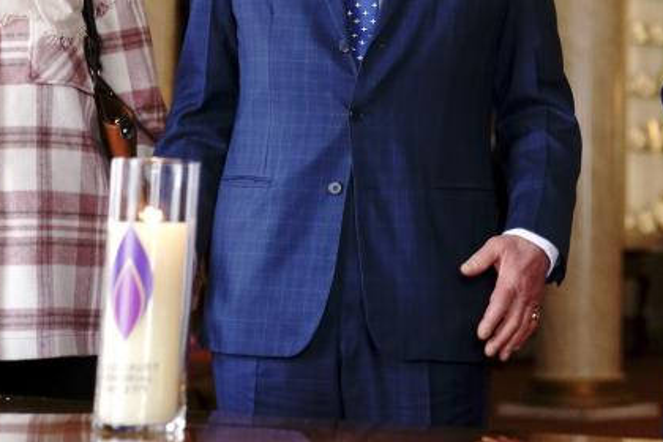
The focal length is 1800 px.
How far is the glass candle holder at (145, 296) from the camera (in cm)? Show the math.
Opposite edges: (157, 157), (138, 433)
Physical size: about 24.1 cm
Size in the image = sqrt((157 - 138)^2 + (433 - 157)^2) = 277 px
Depth = focal length * physical size / size in the image = 1800 * 24.1 / 277 = 156.6 cm
